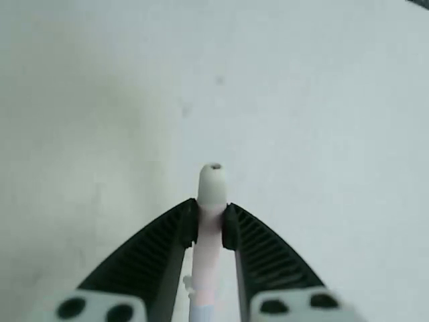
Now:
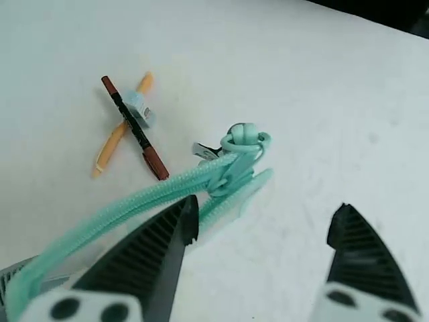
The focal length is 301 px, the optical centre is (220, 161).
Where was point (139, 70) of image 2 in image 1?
out of view
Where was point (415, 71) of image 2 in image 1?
out of view
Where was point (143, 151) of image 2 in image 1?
out of view
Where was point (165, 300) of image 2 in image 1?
on the gripper
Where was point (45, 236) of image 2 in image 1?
out of view
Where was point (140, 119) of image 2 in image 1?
out of view
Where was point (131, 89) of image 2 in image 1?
out of view
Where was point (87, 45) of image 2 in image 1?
out of view
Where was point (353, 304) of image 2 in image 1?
on the gripper
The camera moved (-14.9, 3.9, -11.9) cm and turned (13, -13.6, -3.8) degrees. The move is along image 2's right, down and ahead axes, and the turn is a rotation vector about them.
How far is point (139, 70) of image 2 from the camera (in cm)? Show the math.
Same point in image 1: out of view, so can't triangulate
Depth by eye ≈ 37.0 cm
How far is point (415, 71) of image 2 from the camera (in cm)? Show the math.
Same point in image 1: out of view, so can't triangulate
Depth by eye ≈ 36.0 cm
